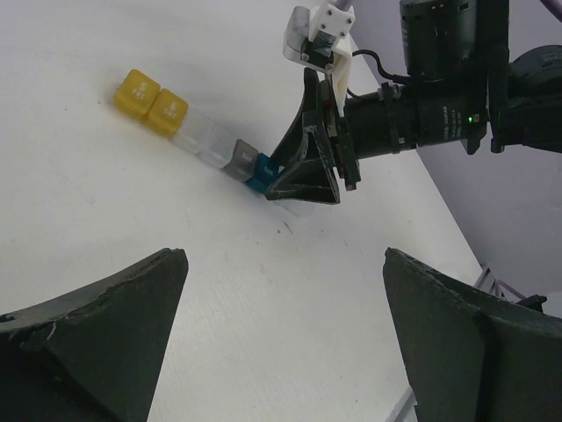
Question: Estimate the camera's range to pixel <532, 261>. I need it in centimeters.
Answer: Roughly 69.8 centimetres.

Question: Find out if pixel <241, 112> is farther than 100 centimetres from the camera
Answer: No.

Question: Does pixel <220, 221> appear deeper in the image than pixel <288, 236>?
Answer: No.

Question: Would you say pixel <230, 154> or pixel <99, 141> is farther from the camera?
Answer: Pixel <230, 154>.

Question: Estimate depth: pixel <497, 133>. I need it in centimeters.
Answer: Roughly 27.5 centimetres.

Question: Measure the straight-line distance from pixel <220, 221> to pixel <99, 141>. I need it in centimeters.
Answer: Roughly 12.4 centimetres.

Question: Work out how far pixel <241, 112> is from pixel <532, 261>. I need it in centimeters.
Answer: Roughly 66.6 centimetres.

